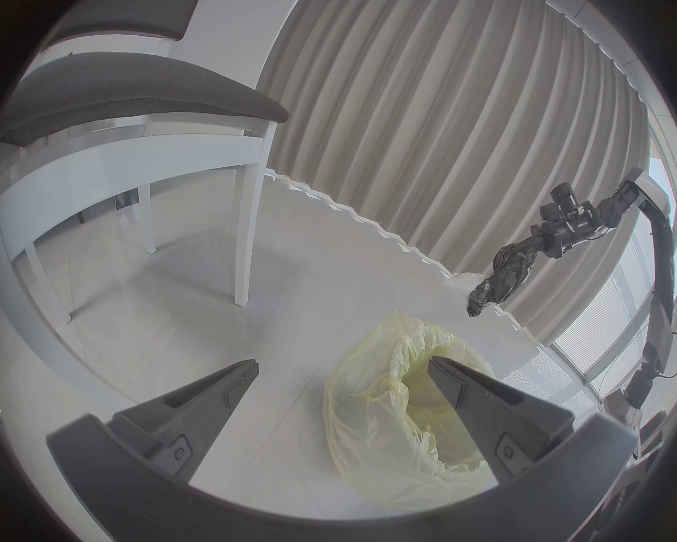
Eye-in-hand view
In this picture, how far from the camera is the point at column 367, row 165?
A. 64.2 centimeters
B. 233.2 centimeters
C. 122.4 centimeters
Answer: C
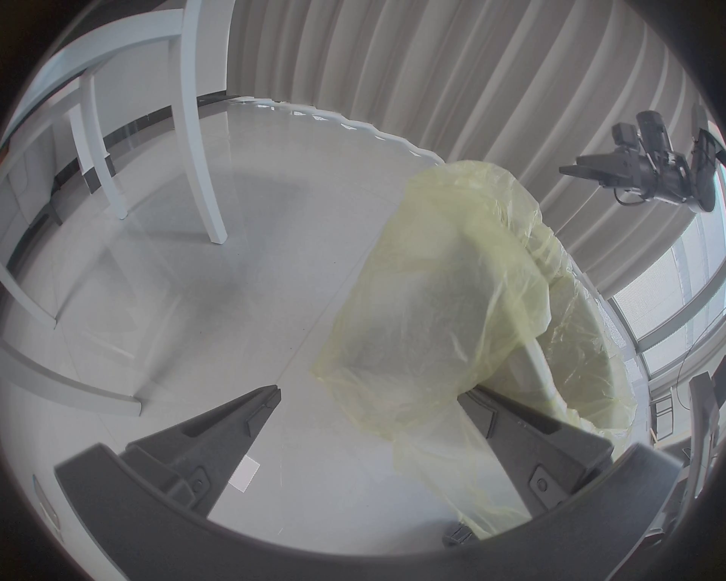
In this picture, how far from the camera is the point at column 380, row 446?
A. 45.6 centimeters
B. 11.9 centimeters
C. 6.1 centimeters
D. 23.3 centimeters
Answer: D
